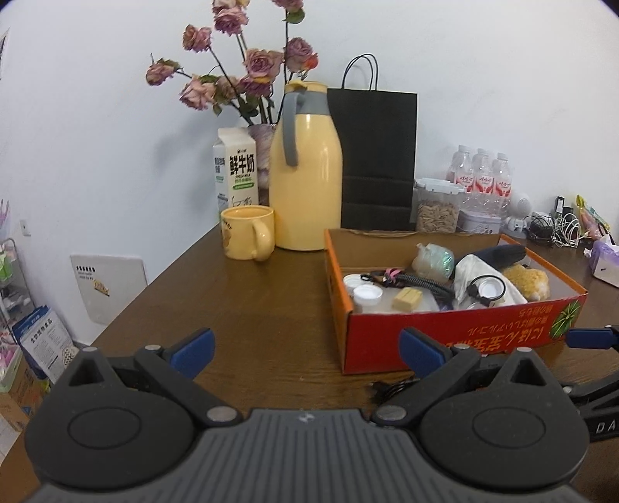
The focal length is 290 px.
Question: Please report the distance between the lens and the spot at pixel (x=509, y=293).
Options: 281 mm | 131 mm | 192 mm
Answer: 281 mm

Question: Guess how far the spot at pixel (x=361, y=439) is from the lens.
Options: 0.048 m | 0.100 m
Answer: 0.048 m

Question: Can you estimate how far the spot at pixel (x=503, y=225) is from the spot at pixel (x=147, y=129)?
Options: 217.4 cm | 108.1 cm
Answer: 108.1 cm

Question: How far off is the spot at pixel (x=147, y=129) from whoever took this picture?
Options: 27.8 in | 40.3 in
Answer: 27.8 in

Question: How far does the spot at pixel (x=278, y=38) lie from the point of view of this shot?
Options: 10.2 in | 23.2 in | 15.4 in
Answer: 23.2 in

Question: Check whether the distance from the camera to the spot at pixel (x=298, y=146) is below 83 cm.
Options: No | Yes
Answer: Yes

